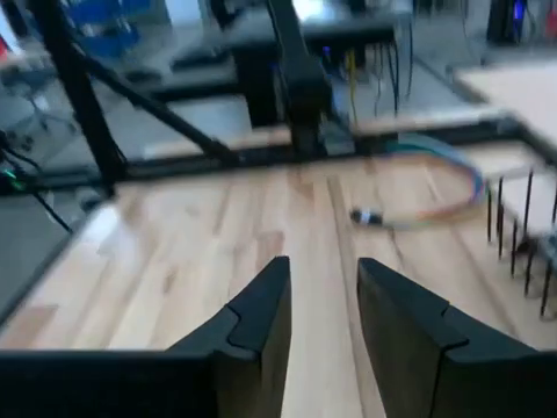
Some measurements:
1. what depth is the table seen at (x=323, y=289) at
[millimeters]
The range from the camera to the table seen at (x=323, y=289) is 411 millimeters.
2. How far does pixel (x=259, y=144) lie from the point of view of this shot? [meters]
Pixel (x=259, y=144) has a depth from the camera of 0.736 meters.
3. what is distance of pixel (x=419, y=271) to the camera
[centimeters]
Looking through the camera, pixel (x=419, y=271) is about 41.2 centimeters away.
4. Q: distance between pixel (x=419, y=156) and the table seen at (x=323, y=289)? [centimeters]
A string stretched from pixel (x=419, y=156) to the table seen at (x=323, y=289) would measure 34.7 centimeters.
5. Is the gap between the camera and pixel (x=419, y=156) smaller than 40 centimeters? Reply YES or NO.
NO.
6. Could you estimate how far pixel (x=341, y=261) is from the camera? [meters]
The distance from the camera to pixel (x=341, y=261) is 0.444 meters.
